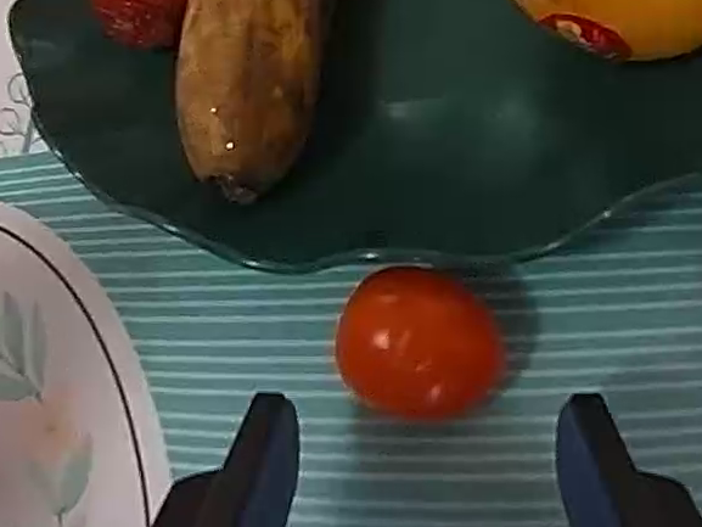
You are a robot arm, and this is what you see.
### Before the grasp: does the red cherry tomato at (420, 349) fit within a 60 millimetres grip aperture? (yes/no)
Yes

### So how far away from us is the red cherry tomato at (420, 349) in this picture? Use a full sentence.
By my estimate, the red cherry tomato at (420, 349) is 126 millimetres from the camera.

